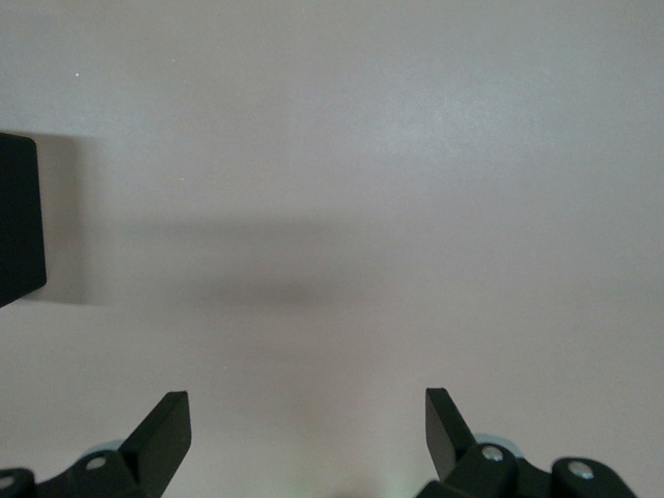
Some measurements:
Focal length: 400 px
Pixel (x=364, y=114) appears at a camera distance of 533 millimeters.
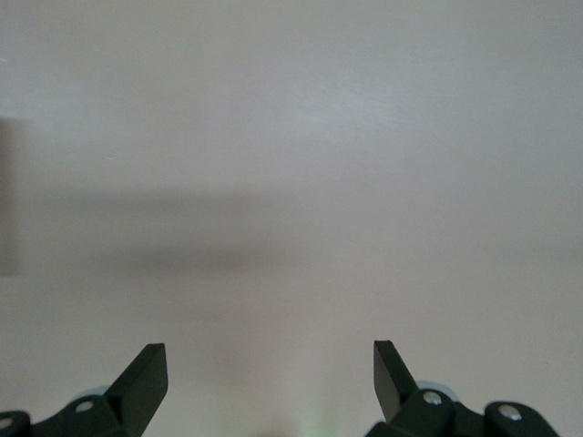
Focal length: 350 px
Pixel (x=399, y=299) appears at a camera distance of 606 millimeters.
